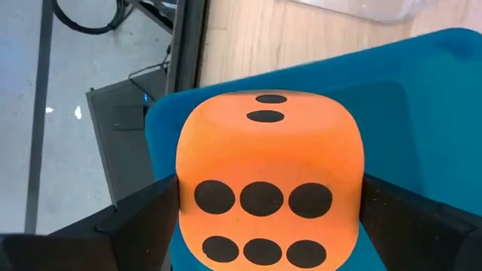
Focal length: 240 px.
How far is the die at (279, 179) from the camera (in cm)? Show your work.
True size ≈ 7.1 cm
Edge pixels: (179, 179), (361, 179)
Apparent size = 361 − 179 = 182 px
Depth = focal length × true size ÷ apparent size = 240 × 7.1 ÷ 182 = 9.4 cm
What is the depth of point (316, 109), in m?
0.105
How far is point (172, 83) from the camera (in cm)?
20.1
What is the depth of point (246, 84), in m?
0.157
